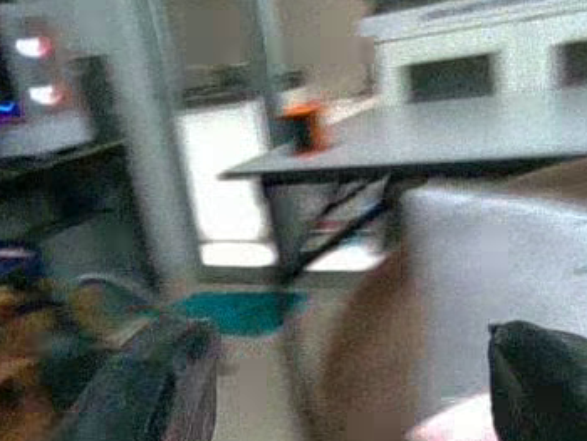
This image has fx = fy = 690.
1. In this picture, how far from the camera is pixel (158, 435) in millimeters? Leave out the unit.
67
2. Which is the more faraway one, pixel (336, 322) or pixel (202, 334)?
pixel (336, 322)
3. Of the two, pixel (561, 389) and pixel (515, 285), which one is farther back?
pixel (515, 285)
4. Can you tell if pixel (161, 423) is more than 50 mm away from the camera?
yes
5. How far back from the lens is pixel (155, 398) in millimeters? Leave out the unit.
70
6. Length of the straight line joining pixel (336, 322) and pixel (155, 398) in millimeters? Leave out the unit.
706
